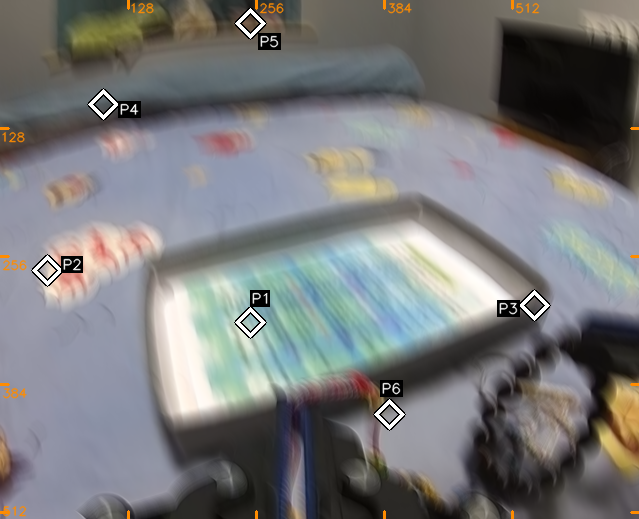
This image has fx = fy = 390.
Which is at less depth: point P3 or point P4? point P3
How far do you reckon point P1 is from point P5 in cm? ~256.2 cm
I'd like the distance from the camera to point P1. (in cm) ~29.7 cm
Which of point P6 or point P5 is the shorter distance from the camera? point P6
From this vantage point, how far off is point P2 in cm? ~36.4 cm
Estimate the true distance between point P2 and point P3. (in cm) ~48.9 cm
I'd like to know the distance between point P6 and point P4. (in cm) ~115.1 cm
